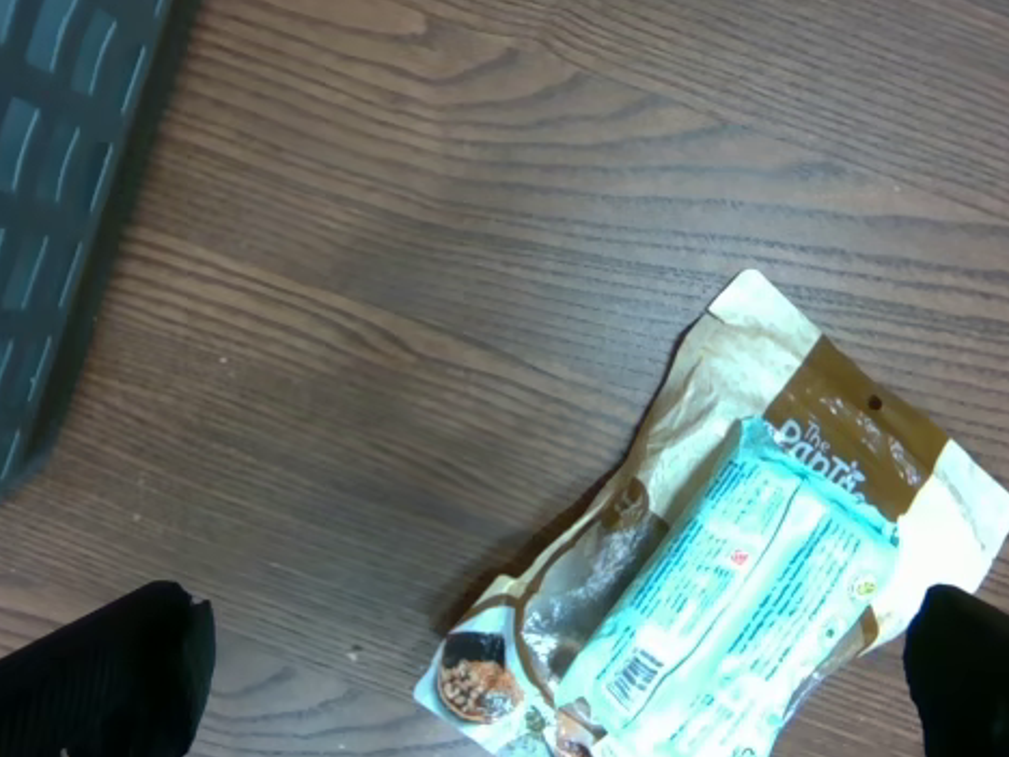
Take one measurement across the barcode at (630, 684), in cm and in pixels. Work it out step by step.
Actual span ≈ 2.2 cm
Edges: (617, 702), (653, 656)
Span in pixels = √((653 - 617)² + (702 - 656)²) = 58 px
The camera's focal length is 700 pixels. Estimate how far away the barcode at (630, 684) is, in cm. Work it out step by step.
Distance from the camera = focal length · actual span / span in pixels = 700 · 2.2 / 58 = 26.6 cm
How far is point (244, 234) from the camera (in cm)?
29.4
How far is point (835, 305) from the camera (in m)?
0.300
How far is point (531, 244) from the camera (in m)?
0.296
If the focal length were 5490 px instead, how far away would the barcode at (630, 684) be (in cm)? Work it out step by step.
Distance from the camera = focal length · actual span / span in pixels = 5490 · 2.2 / 58 = 208.2 cm
